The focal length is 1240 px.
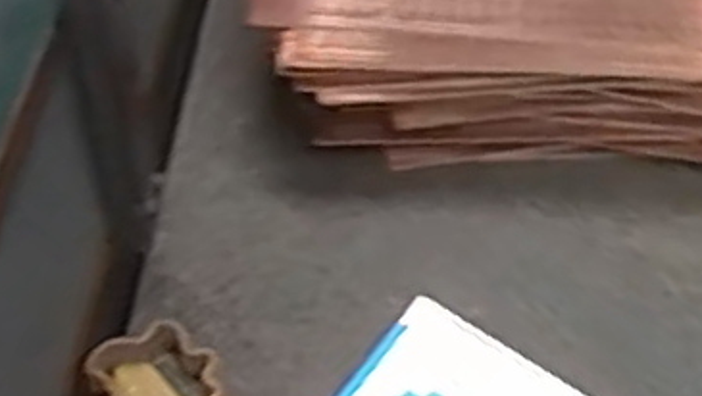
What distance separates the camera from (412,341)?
723 millimetres

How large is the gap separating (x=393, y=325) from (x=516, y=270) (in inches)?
3.66

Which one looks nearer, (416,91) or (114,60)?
(114,60)

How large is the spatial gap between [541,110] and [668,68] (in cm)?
7.9

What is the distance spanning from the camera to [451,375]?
0.71 meters

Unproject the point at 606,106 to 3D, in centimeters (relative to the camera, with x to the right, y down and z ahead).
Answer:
(15.8, -5.7, 77.5)

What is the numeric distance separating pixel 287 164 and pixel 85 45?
0.22 meters

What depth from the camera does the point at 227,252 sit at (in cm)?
77.7

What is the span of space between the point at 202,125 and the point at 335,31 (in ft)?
0.48

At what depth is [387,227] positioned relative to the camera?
78.7 cm

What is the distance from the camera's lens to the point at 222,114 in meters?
0.86

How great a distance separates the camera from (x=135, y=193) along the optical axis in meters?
0.70

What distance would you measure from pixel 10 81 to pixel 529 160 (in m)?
0.38

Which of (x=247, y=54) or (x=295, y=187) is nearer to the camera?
(x=295, y=187)

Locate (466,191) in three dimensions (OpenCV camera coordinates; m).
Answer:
(0.074, -0.004, 0.806)

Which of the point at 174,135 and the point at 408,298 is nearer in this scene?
the point at 408,298

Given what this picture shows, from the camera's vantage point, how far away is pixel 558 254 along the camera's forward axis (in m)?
0.78

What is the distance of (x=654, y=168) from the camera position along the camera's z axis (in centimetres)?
80.9

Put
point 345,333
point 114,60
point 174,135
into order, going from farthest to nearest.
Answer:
point 174,135 → point 345,333 → point 114,60

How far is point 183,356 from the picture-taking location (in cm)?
71.2

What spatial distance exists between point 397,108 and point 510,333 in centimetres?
15.3

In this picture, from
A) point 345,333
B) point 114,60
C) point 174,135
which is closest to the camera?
point 114,60

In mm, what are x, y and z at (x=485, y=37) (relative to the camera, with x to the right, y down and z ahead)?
(82, -98, 760)
